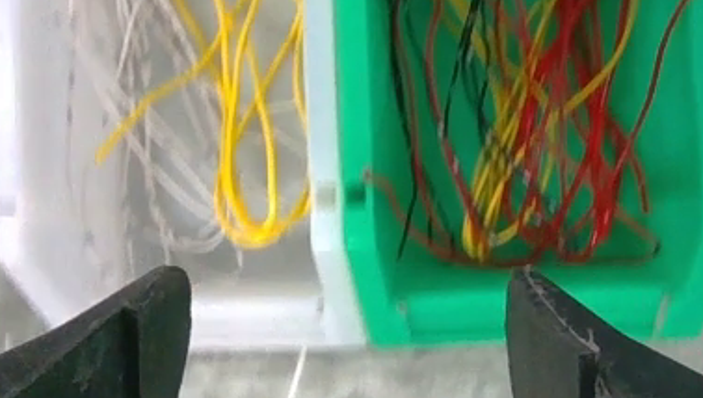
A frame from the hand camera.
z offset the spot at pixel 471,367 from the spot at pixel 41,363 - 0.234 m
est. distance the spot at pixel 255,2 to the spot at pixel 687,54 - 0.169 m
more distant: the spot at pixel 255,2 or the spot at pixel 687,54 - The spot at pixel 255,2
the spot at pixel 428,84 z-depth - 0.285 m
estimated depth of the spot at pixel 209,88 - 0.342 m
